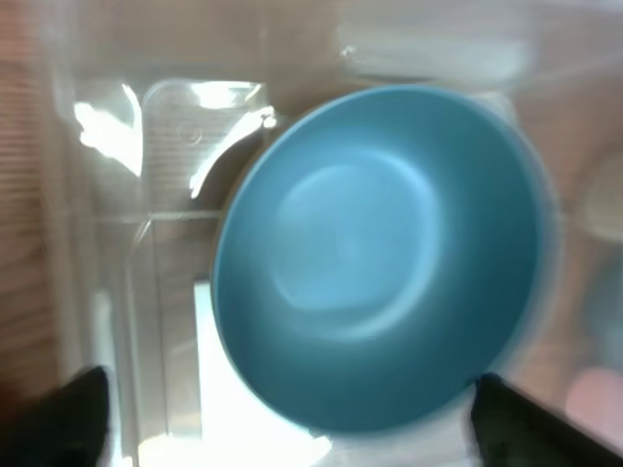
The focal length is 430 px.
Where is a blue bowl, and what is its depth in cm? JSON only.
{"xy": [383, 256], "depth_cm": 27.2}
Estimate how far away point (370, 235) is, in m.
0.27
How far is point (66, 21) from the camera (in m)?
0.22
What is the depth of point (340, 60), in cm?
26.7
